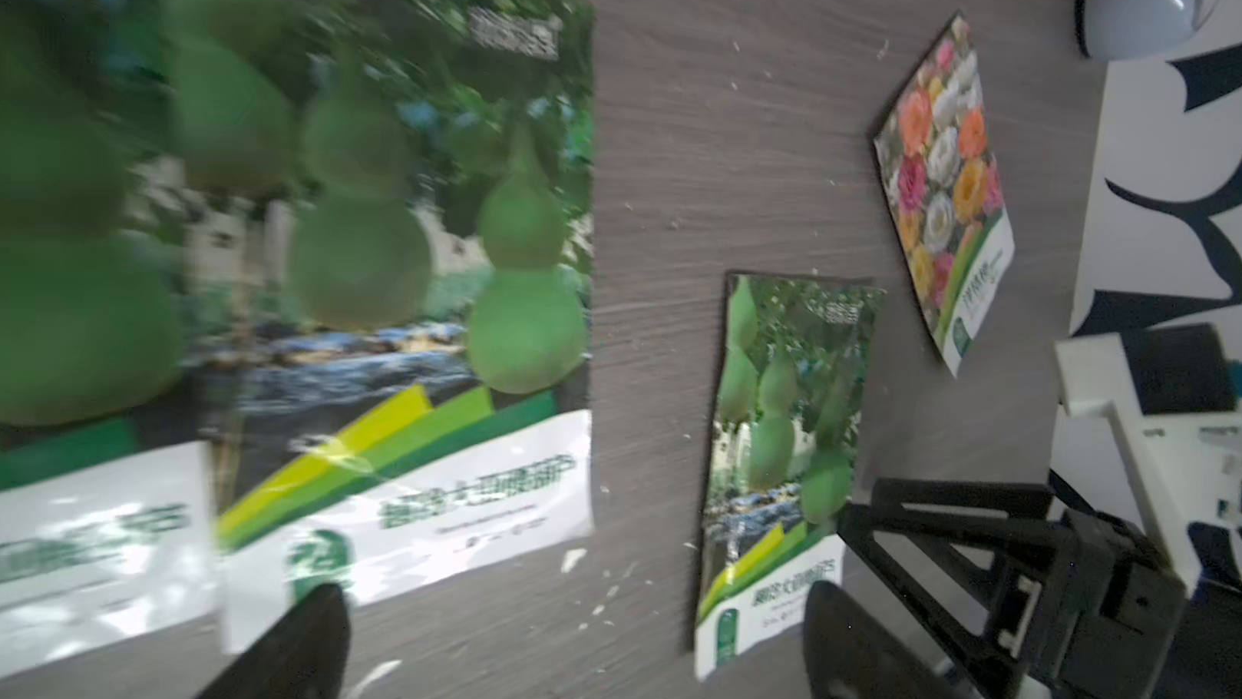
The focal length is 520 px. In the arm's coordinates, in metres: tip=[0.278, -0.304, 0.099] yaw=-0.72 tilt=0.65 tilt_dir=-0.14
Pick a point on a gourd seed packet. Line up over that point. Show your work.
Gourd seed packet: pixel (799, 325)
Spot straight below the gripper: (431, 469)
Error right in the image ≈ 0.182 m
Error up in the image ≈ 0.028 m
Image right, in the arm's axes = (cos(yaw), sin(yaw)) = (cos(-0.72), sin(-0.72)) = (0.752, -0.659)
Image up, in the arm's axes = (-sin(yaw), cos(yaw)) = (0.659, 0.752)
Move = error right · image right + error up · image up = 0.182 · (0.752, -0.659) + 0.028 · (0.659, 0.752) = (0.155, -0.099) m
New position = tip + move = (0.278, -0.304) + (0.155, -0.099) = (0.433, -0.403) m
Distance to move = √(0.155² + (-0.099)²) = 0.184 m
Already lined up (within 0.02 m)? 0.184 ≥ 0.02, so no
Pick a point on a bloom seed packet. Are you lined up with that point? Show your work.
Bloom seed packet: pixel (932, 149)
Spot straight below the gripper: (431, 469)
Error right in the image ≈ 0.288 m
Error up in the image ≈ 0.113 m
Image right, in the arm's axes = (cos(yaw), sin(yaw)) = (cos(-0.72), sin(-0.72)) = (0.752, -0.659)
Image up, in the arm's axes = (-sin(yaw), cos(yaw)) = (0.659, 0.752)
Move = error right · image right + error up · image up = 0.288 · (0.752, -0.659) + 0.113 · (0.659, 0.752) = (0.291, -0.105) m
New position = tip + move = (0.278, -0.304) + (0.291, -0.105) = (0.569, -0.409) m
Distance to move = √(0.291² + (-0.105)²) = 0.309 m
Lined up (within 0.02 m)? 0.309 ≥ 0.02, so no
